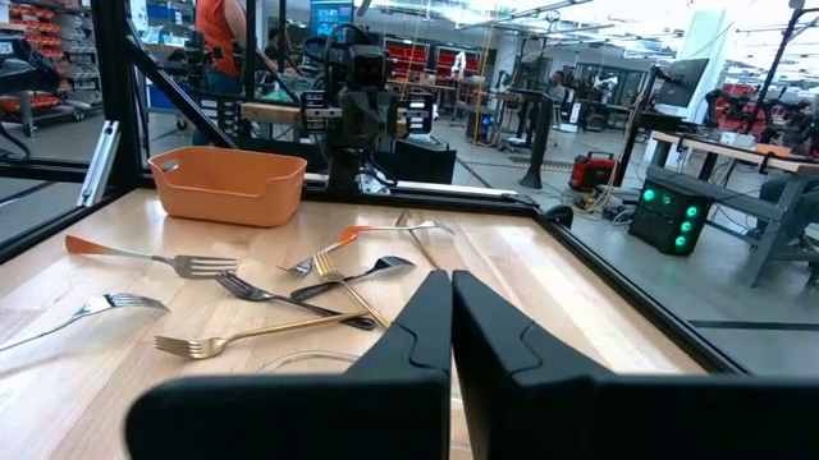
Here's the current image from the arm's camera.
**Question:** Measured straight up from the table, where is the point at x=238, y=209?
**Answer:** Around 2.1 cm.

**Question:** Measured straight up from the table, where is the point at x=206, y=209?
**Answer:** Around 1.6 cm.

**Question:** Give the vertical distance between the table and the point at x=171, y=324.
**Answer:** Around 0.0 cm.

